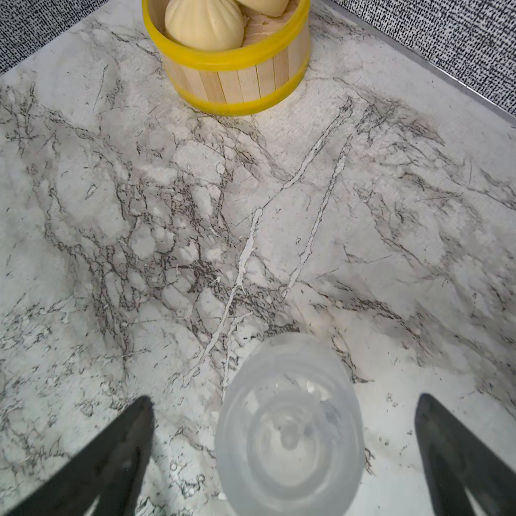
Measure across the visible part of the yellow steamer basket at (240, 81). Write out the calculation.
True size ≈ 14.4 cm
Edge pixels: (162, 57), (308, 57)
Size in the image = 308 - 162 = 146 px
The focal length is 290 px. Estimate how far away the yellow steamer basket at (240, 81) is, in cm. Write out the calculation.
Distance = focal length * true size / size in the image = 290 * 14.4 / 146 = 28.6 cm
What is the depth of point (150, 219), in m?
0.277
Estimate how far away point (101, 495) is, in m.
0.072
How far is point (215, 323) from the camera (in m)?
0.246
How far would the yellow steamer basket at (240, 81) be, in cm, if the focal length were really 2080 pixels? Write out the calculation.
Distance = focal length * true size / size in the image = 2080 * 14.4 / 146 = 205.2 cm
